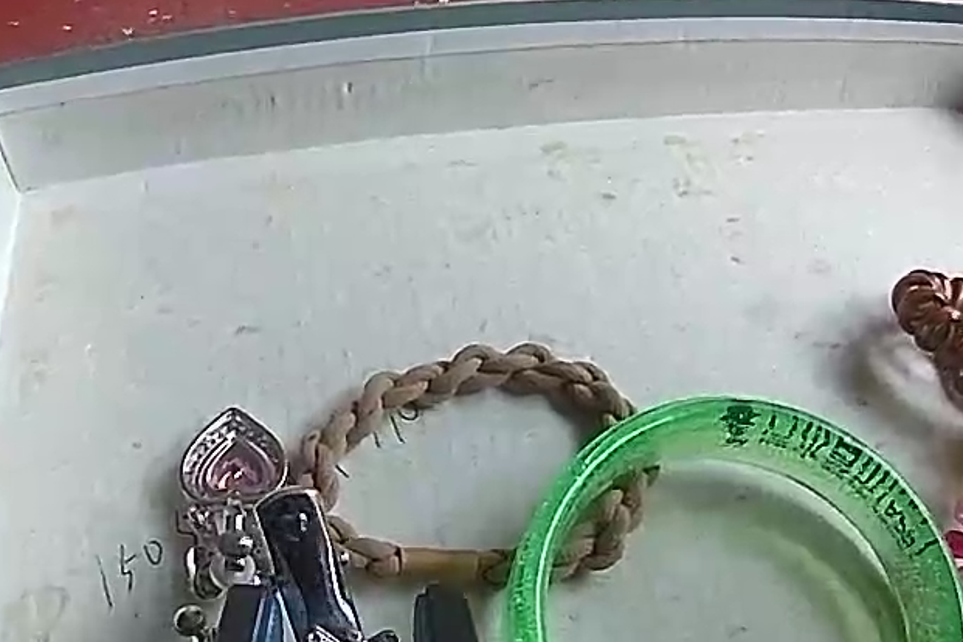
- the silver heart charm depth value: 16.2 centimetres
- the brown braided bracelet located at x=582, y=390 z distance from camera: 16.7 centimetres
